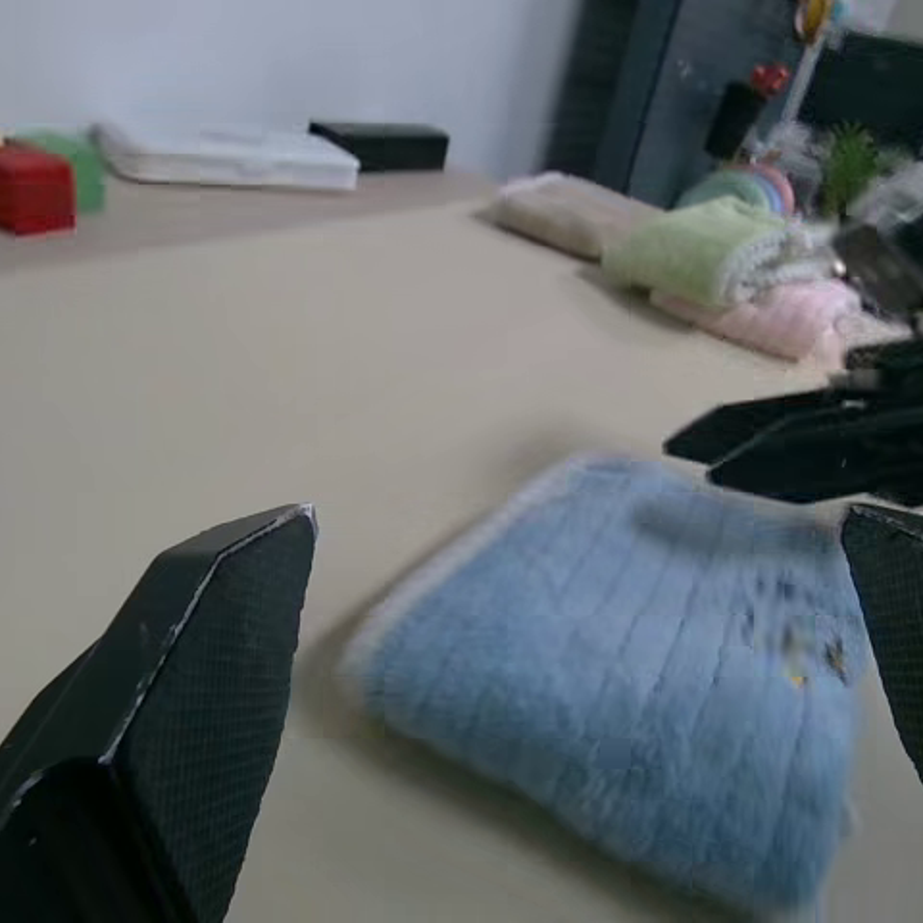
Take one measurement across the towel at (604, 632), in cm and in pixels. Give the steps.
Physical size ≈ 12.4 cm
Edge pixels: (443, 552), (851, 756)
Size in pixels = √((851 - 443)² + (756 - 552)²) = 456 px
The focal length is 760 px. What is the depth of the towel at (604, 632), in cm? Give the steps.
Depth = focal length × physical size / size in pixels = 760 × 12.4 / 456 = 20.7 cm
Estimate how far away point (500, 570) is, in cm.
22.4
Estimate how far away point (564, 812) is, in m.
0.171
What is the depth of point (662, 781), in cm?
17.0
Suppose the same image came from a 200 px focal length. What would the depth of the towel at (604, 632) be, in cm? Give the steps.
Depth = focal length × physical size / size in pixels = 200 × 12.4 / 456 = 5.4 cm
